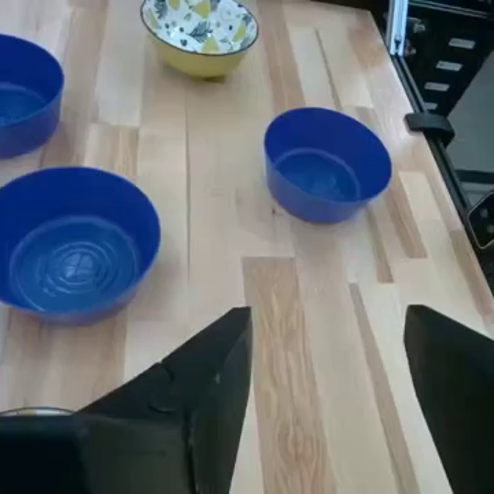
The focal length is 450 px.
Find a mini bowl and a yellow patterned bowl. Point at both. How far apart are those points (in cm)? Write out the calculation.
Mini bowl: pixel (62, 232), depth ≈ 34.1 cm
Yellow patterned bowl: pixel (202, 29), depth ≈ 49.9 cm
Gap in the image plane ≈ 24.8 cm
Depth gap = 49.9 - 34.1 = 15.8 cm
Distance = √(gap in the image plane² + depth gap²) = √(24.8² + 15.8²) = 29.4 cm
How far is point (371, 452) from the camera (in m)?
0.310
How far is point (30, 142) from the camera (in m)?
0.374
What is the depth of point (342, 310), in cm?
37.0
